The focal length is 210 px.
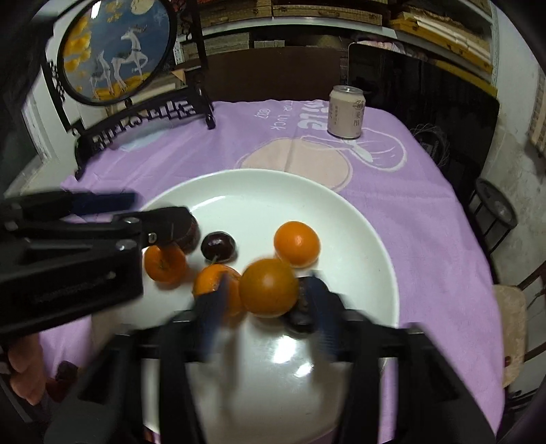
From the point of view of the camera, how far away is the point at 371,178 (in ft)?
0.822

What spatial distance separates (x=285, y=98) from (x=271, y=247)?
99.0cm

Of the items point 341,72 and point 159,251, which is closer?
point 159,251

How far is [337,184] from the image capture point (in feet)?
0.803

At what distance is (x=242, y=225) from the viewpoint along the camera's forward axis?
0.209m

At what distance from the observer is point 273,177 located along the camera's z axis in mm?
218

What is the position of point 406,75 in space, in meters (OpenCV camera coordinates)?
(1.631, -1.771, 1.632)

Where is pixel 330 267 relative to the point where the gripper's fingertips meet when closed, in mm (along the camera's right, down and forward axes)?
(49, 1, 40)

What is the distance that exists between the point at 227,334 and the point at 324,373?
0.078 metres

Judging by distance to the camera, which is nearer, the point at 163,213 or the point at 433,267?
the point at 163,213

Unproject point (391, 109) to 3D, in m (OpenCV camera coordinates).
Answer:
(1.630, -1.539, 2.186)

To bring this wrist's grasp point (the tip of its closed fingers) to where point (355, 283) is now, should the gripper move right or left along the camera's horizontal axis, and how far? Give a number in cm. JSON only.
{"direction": "right", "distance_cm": 6.6}

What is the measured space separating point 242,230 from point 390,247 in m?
0.148

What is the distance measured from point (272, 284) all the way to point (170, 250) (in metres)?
0.097

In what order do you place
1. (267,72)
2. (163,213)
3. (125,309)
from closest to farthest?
(163,213) < (125,309) < (267,72)

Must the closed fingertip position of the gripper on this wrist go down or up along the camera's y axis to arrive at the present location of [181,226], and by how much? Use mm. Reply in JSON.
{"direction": "up", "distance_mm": 35}

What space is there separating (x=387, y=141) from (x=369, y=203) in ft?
0.616

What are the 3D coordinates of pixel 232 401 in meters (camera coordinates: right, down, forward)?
(-0.027, 0.125, 0.106)

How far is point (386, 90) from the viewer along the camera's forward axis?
7.241 ft

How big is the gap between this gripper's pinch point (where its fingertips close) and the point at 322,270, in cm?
5.8

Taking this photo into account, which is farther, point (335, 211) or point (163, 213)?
point (335, 211)

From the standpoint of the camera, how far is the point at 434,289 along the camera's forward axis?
0.144 metres

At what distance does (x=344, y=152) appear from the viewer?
0.300 meters

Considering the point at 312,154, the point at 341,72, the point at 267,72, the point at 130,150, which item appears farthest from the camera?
the point at 267,72

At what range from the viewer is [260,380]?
0.384 feet

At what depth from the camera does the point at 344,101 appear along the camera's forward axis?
0.938 ft

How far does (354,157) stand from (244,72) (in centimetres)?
92.2
